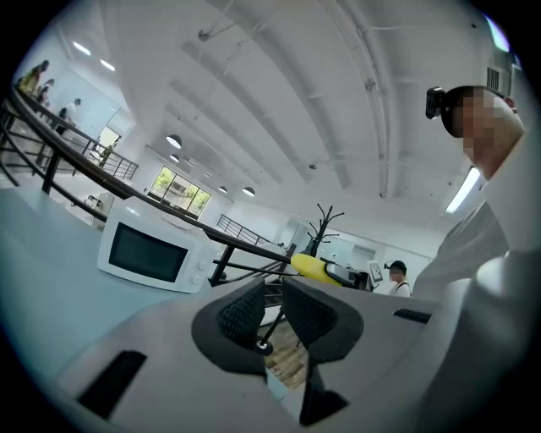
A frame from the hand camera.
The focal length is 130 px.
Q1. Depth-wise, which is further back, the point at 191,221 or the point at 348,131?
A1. the point at 348,131

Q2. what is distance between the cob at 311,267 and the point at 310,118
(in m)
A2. 2.78 m

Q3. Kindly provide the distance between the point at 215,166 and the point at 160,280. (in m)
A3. 7.32 m

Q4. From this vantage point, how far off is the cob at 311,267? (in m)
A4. 0.26 m

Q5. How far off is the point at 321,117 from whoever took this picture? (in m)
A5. 2.14 m

